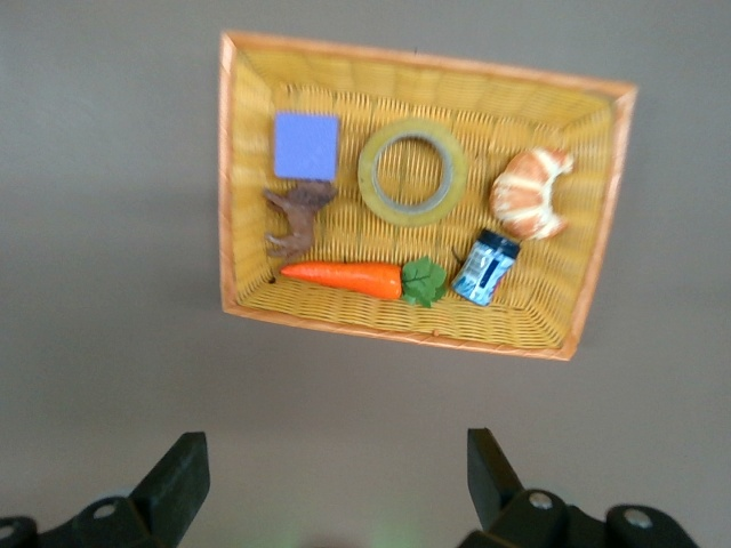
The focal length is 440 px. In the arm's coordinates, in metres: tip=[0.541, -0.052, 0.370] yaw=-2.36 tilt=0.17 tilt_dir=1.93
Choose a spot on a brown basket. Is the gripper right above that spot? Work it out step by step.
Brown basket: pixel (504, 111)
Spot straight below the gripper: (377, 242)
Offset right in the picture ≈ 0.135 m
Offset up in the picture ≈ 0.141 m
Picture right, in the arm's axes = (cos(yaw), sin(yaw)) = (cos(-2.36), sin(-2.36)) = (-0.710, -0.704)
Picture up, in the arm's axes = (-sin(yaw), cos(yaw)) = (0.704, -0.710)
Move = offset right × picture right + offset up × picture up = 0.135 × (-0.710, -0.704) + 0.141 × (0.704, -0.710) = (0.003, -0.195) m
Target = tip + move = (0.541, -0.052) + (0.003, -0.195) = (0.544, -0.247) m
Length of the move = √(0.003² + (-0.195)²) = 0.195 m
Lined up (within 0.02 m)? 0.195 ≥ 0.02, so no
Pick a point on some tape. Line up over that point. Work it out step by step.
Tape: pixel (427, 211)
Spot straight below the gripper: (377, 242)
Offset right in the picture ≈ 0.055 m
Offset up in the picture ≈ 0.038 m
Picture right, in the arm's axes = (cos(yaw), sin(yaw)) = (cos(-2.36), sin(-2.36)) = (-0.710, -0.704)
Picture up, in the arm's axes = (-sin(yaw), cos(yaw)) = (0.704, -0.710)
Move = offset right × picture right + offset up × picture up = 0.055 × (-0.710, -0.704) + 0.038 × (0.704, -0.710) = (-0.012, -0.066) m
Target = tip + move = (0.541, -0.052) + (-0.012, -0.066) = (0.529, -0.118) m
Length of the move = √((-0.012)² + (-0.066)²) = 0.067 m
Already lined up (within 0.02 m)? 0.067 ≥ 0.02, so no
